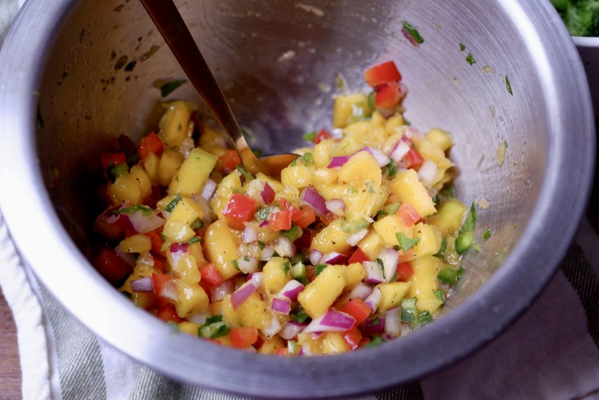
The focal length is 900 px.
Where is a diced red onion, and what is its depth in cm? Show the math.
Position in the image: (331, 322)
Endpoints: (303, 330), (354, 318)
Size in the image = sqrt((354 - 303)^2 + (330 - 318)^2) = 52 px
True size: about 1.6 cm
Depth = focal length * true size / size in the image = 900 * 1.6 / 52 = 27.7 cm
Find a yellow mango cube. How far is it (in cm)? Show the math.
Position in the image: (221, 248)
Endpoints: (216, 221), (228, 278)
Size in the image = sqrt((228 - 216)^2 + (278 - 221)^2) = 58 px
True size: about 1.9 cm
Depth = focal length * true size / size in the image = 900 * 1.9 / 58 = 29.5 cm
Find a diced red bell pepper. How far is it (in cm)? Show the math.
Position in the image: (382, 74)
Endpoints: (364, 77), (398, 71)
Size in the image = sqrt((398 - 364)^2 + (77 - 71)^2) = 35 px
True size: about 1.3 cm
Depth = focal length * true size / size in the image = 900 * 1.3 / 35 = 33.4 cm
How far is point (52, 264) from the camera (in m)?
0.245
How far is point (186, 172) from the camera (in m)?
0.310
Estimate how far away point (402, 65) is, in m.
0.334
